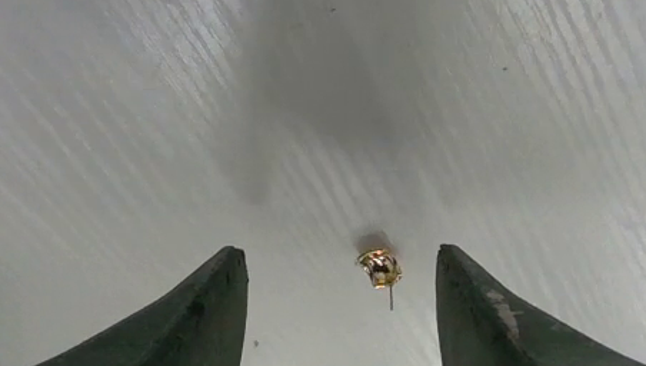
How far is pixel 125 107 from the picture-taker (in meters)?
0.15

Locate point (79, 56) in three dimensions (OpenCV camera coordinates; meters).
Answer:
(-0.056, -0.029, 0.145)

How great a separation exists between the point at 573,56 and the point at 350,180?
61mm

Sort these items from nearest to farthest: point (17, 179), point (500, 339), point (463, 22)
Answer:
point (500, 339) < point (463, 22) < point (17, 179)

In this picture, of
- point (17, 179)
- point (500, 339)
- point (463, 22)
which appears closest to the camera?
point (500, 339)

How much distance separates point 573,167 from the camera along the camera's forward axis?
0.15 m

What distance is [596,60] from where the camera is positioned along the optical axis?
5.45 inches

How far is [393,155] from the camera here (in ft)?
0.51

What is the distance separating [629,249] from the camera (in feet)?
0.54

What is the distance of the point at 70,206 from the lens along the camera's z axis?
0.17 m

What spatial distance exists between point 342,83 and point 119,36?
0.05 meters

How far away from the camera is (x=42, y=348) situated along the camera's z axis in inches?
7.68

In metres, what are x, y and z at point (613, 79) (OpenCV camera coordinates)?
(0.068, -0.024, 0.140)

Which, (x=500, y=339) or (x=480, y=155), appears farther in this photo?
(x=480, y=155)

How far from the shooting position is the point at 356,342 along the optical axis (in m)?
0.19

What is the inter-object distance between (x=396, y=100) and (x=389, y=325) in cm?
7.2

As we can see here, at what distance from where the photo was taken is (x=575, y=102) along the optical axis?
0.14 metres

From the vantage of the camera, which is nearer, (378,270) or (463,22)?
(463,22)

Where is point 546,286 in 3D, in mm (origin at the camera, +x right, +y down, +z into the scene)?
(64, 29, 172)

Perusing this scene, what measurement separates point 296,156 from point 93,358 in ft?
0.27

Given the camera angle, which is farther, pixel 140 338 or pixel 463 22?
pixel 463 22

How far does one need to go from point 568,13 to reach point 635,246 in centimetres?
7.0

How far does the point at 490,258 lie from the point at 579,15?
0.223 ft
